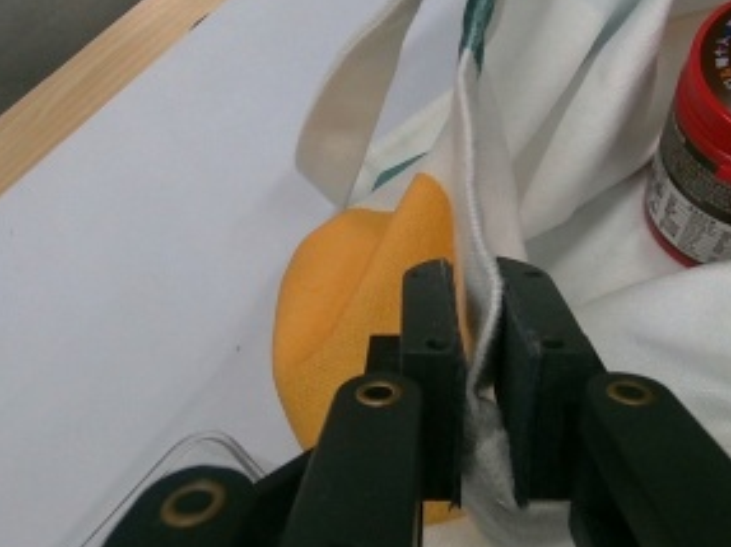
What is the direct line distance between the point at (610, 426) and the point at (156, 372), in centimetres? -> 20.6
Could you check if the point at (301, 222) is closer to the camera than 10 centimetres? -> No.
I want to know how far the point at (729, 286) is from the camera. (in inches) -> 6.0
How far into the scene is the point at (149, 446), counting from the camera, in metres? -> 0.219
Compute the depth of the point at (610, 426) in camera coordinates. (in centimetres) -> 6.3
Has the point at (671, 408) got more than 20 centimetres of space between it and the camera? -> No.
